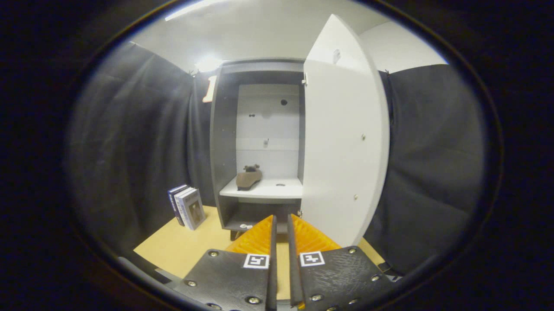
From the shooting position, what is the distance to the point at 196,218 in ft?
2.139

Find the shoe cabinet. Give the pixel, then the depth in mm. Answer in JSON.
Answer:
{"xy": [225, 142], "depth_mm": 600}

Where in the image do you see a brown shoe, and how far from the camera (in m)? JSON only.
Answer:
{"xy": [248, 178], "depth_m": 0.566}

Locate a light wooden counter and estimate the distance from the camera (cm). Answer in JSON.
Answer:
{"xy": [194, 246], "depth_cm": 47.8}

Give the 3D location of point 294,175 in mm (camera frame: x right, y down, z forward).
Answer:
(80, 91, 797)

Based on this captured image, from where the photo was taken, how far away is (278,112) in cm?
74.1

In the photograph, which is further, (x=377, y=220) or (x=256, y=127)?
(x=377, y=220)

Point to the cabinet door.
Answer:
(342, 138)

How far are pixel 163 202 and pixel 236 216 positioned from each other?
2.155ft

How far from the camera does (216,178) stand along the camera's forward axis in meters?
0.501

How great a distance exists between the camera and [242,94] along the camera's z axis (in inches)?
28.36

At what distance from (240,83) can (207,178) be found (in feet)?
2.810

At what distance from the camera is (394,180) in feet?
2.601

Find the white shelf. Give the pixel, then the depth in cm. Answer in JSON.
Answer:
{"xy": [277, 190], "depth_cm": 57.7}

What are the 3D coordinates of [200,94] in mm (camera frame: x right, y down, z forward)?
(-701, -675, 971)

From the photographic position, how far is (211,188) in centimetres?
106.3

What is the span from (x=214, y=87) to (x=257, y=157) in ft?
1.569

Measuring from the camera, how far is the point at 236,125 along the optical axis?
75.0 centimetres

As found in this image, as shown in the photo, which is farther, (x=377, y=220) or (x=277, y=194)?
(x=377, y=220)

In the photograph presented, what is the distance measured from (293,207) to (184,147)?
40.18 inches

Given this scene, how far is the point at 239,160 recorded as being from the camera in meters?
0.785

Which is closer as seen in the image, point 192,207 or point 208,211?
point 192,207
